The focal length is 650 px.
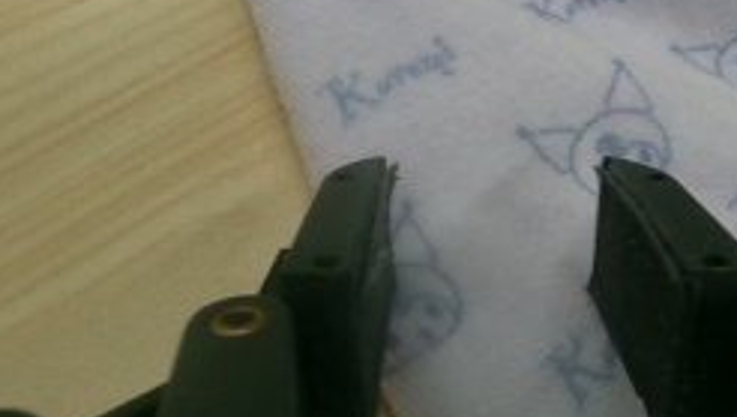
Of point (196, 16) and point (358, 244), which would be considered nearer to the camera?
point (358, 244)

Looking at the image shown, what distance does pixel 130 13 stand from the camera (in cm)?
13.7

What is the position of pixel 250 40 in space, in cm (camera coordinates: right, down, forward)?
(-2.4, -3.4, 13.3)

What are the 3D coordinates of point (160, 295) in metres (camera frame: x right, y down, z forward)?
(-0.034, 0.014, 0.112)

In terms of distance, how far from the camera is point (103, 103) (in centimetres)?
12.7

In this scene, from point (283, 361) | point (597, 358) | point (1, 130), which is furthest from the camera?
point (1, 130)

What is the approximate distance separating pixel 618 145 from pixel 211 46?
8.4 cm

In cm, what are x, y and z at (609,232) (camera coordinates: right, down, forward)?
(3.5, 0.3, 9.1)

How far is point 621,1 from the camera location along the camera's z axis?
0.145m

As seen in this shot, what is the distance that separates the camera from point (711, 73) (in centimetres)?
13.7

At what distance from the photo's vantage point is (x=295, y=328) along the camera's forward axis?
73 millimetres

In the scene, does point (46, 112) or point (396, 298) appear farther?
point (46, 112)

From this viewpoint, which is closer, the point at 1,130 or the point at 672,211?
the point at 672,211

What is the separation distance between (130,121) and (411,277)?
0.210 feet

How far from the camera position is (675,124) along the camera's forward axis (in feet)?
0.400

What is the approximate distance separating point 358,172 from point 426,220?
0.015 metres

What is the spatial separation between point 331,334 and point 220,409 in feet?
0.056

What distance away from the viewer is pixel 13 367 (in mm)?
106

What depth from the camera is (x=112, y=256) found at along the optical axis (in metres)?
0.114

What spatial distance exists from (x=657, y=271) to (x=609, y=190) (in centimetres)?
1.9

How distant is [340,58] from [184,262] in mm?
45

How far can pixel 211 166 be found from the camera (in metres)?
0.123

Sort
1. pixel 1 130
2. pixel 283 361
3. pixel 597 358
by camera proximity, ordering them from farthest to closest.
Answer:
pixel 1 130
pixel 597 358
pixel 283 361
